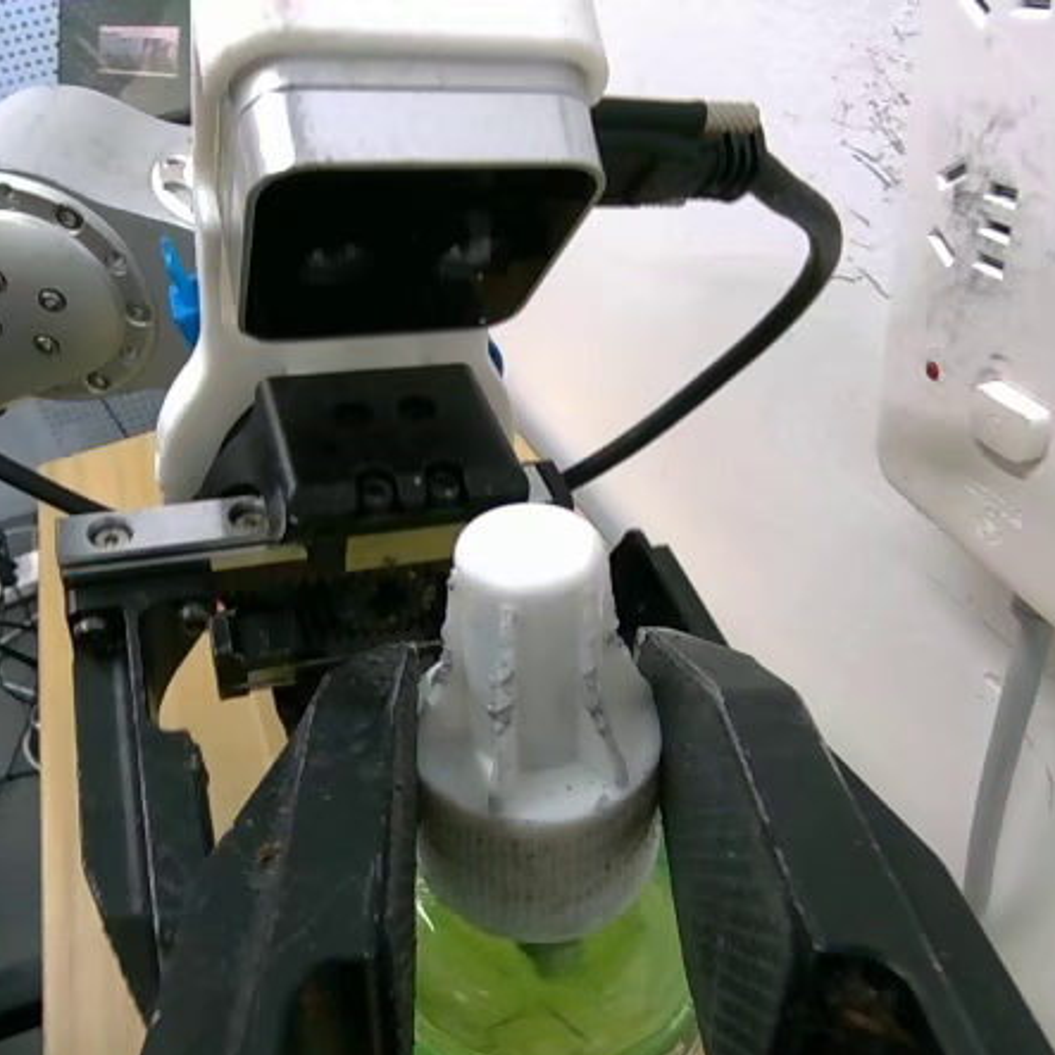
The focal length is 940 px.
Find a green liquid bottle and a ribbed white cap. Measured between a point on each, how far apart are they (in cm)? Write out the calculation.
Green liquid bottle: pixel (548, 1041), depth ≈ 11.4 cm
Ribbed white cap: pixel (537, 713), depth ≈ 8.4 cm
Offset across the image ≈ 4.5 cm
Depth offset = 11.4 − 8.4 = 3.0 cm
Total distance = √(offset across the image² + depth offset²) = √(4.5² + 3.0²) = 5.4 cm
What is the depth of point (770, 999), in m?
0.065
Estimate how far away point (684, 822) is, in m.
0.084
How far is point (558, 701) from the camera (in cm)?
8.4
